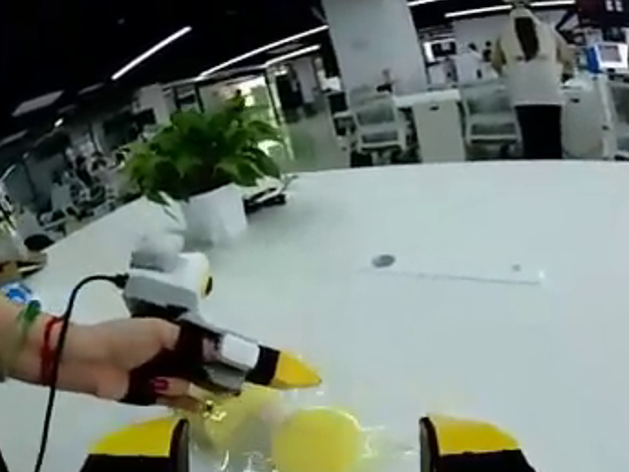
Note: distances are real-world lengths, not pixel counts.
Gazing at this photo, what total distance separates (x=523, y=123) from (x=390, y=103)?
1231mm

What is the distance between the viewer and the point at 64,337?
24.2 centimetres

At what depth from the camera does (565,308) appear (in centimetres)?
38.2

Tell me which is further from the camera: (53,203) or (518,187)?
(53,203)

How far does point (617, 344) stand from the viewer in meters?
0.30

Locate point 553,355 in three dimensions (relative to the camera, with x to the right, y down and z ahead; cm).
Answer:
(24.5, 11.9, 32.6)

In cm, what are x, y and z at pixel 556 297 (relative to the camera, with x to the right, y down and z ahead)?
(30.1, 7.2, 40.6)

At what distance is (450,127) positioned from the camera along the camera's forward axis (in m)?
2.99

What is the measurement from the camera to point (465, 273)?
518mm

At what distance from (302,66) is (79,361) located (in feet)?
19.78

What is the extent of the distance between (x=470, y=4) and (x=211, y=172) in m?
6.25

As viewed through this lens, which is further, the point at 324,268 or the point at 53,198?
the point at 53,198

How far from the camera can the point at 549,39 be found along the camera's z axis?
1.99 meters

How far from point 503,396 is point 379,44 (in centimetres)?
580.2

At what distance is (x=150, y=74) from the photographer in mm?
5420

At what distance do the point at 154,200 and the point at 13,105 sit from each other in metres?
5.65

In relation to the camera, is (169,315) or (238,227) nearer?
(169,315)

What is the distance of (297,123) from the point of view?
5.39 metres

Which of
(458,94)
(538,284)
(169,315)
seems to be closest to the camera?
(169,315)

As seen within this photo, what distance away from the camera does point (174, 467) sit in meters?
0.07

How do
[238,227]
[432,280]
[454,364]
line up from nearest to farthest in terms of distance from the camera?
[454,364], [432,280], [238,227]

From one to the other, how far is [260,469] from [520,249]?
0.47 metres

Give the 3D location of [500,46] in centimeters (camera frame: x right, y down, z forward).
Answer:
(132.6, -136.1, 229.0)
